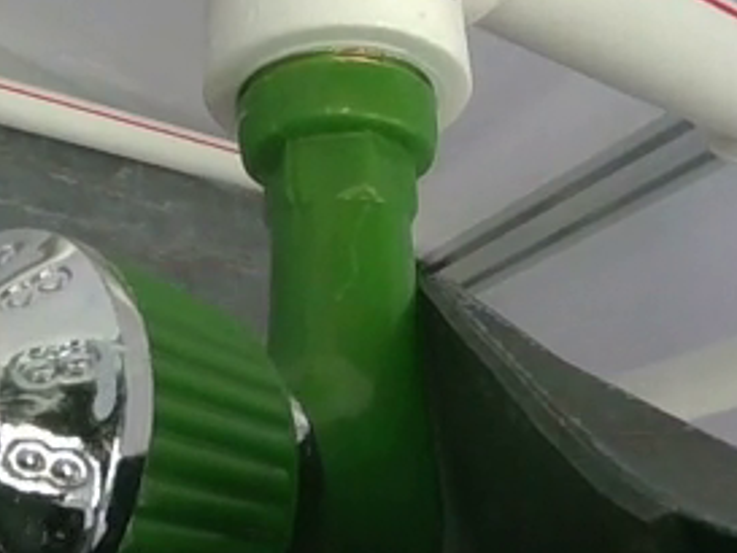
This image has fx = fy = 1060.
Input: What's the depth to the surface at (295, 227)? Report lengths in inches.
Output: Its depth is about 5.1in.
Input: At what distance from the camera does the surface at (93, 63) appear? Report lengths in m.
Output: The camera is 0.598m from the surface at (93, 63).
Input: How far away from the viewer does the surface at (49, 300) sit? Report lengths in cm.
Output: It's 8.3cm away.
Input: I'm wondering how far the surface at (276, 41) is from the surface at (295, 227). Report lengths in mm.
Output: It's about 26mm.
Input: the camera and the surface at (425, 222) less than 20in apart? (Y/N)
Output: N.
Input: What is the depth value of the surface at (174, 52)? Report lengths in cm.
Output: Roughly 59.0cm from the viewpoint.
